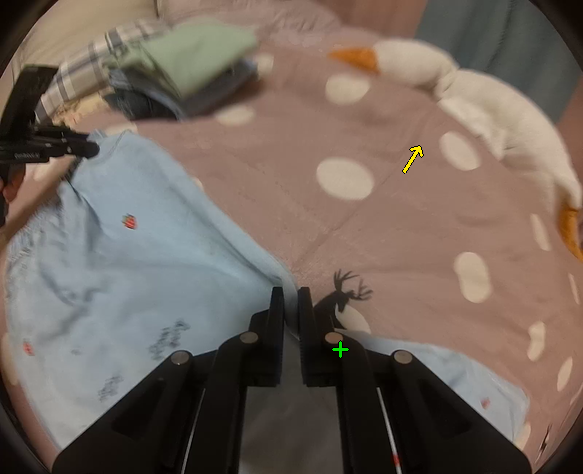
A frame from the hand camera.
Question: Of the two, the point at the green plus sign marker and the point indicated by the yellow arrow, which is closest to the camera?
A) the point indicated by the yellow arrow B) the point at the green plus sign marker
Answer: B

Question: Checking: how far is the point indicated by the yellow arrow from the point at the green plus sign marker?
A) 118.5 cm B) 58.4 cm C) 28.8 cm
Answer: C

